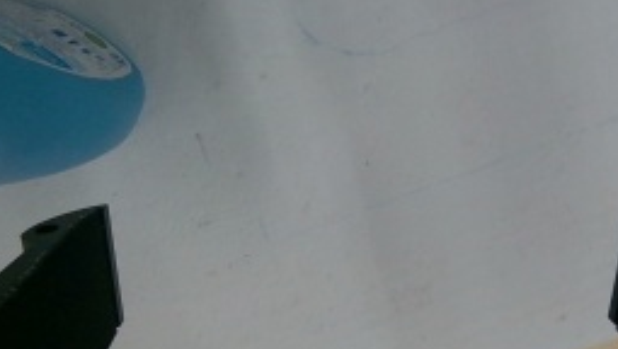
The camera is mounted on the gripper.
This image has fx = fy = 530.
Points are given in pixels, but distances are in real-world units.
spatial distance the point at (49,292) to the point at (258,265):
0.200 m.
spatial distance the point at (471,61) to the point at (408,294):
0.125 m.
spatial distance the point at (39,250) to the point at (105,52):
0.164 m.
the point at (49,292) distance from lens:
0.078 m.
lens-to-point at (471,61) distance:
0.255 m.
